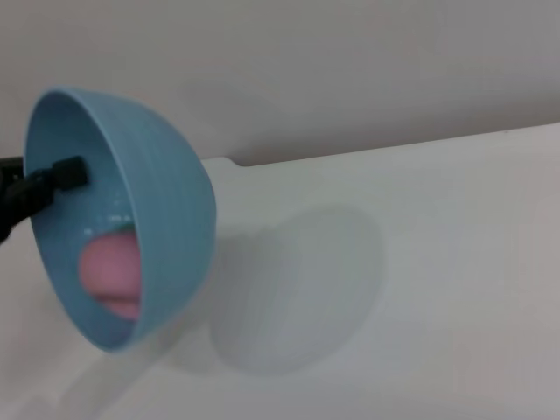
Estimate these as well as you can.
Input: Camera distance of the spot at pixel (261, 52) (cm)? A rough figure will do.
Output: 50 centimeters
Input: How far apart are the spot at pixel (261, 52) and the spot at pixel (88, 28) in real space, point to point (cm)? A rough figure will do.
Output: 18 centimeters
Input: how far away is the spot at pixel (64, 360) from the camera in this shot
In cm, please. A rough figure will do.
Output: 52 centimeters
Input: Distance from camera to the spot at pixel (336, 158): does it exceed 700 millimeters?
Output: no
